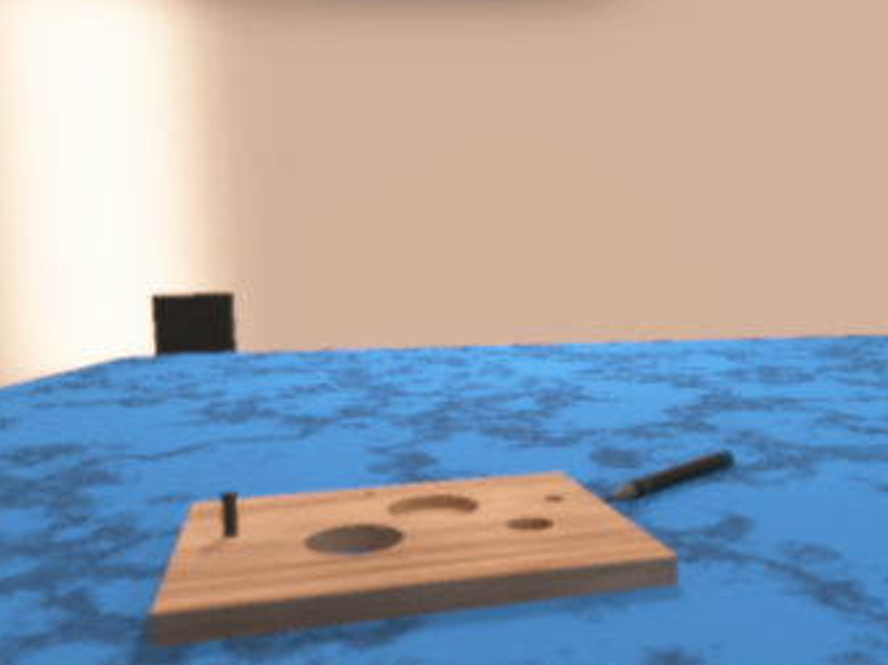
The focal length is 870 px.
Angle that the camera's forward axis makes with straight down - 86 degrees
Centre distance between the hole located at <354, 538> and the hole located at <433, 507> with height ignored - 4.6 centimeters
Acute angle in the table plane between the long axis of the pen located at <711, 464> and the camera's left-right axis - 42 degrees
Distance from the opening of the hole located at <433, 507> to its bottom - 0.5 centimeters
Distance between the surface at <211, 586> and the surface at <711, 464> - 25.1 centimeters
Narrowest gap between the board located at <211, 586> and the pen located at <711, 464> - 0.8 centimeters
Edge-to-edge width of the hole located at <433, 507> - 3.7 centimeters
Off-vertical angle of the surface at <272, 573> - 90 degrees
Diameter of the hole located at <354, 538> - 3.5 centimeters
